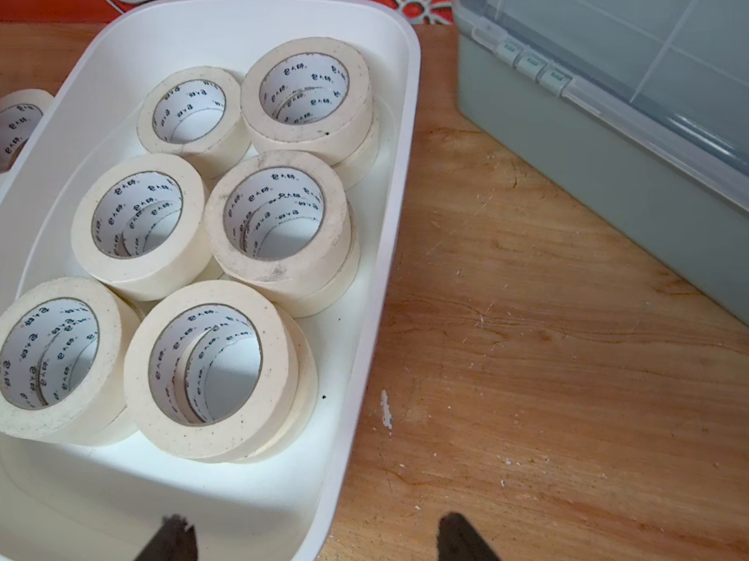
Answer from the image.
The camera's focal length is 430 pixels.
37 centimeters forward along the gripper axis — would that still leave it short of the white storage box at 112,518?
no
42 centimeters forward along the gripper axis — would that still leave it short of the translucent lid at 702,156?
no
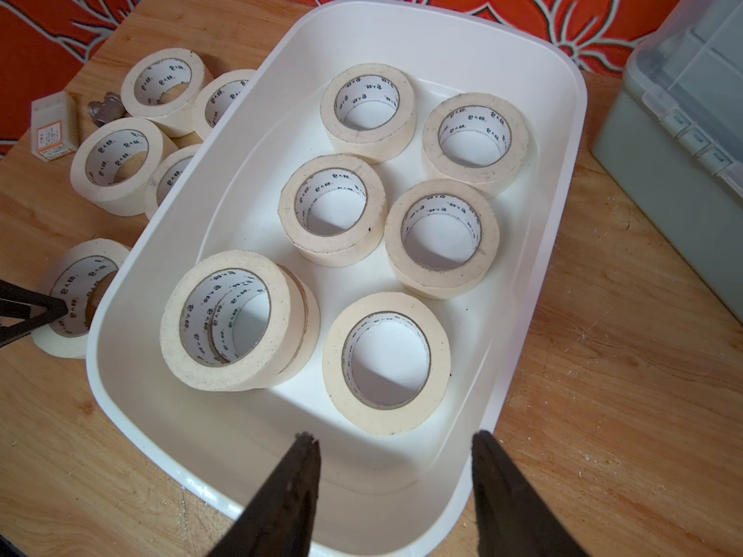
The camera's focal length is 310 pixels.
63 centimeters forward along the gripper axis — would that still leave it short of the storage box at 578,96?
no
